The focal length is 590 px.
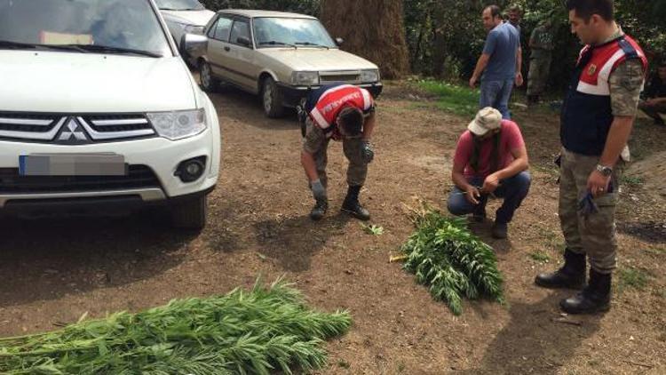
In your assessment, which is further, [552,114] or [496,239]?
[552,114]

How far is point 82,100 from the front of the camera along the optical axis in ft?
11.1

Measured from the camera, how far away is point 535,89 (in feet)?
37.6

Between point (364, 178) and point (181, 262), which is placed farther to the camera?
point (364, 178)

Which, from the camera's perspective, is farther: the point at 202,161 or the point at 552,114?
the point at 552,114

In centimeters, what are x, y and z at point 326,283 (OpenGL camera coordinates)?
(-4, -63, -388)

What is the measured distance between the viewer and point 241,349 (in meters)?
2.84

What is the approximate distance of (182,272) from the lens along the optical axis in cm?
388

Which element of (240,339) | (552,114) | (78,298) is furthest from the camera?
(552,114)

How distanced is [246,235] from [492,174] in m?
1.91

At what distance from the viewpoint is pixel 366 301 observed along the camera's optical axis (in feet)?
12.2

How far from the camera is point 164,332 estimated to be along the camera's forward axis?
2.77 metres

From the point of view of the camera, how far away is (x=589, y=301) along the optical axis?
12.1 feet

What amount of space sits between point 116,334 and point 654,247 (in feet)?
13.6

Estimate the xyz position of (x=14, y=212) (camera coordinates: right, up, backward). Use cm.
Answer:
(-178, -14, -330)

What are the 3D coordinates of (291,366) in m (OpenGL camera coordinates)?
(-0.21, -0.91, -3.00)

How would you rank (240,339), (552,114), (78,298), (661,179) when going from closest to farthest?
(240,339), (78,298), (661,179), (552,114)

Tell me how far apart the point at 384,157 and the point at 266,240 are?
2851 millimetres

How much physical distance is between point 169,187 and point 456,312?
193 cm

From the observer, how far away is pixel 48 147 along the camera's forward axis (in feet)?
10.7

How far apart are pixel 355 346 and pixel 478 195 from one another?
177 centimetres

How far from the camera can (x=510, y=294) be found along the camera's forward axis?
156 inches

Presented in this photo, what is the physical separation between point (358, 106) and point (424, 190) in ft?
5.46
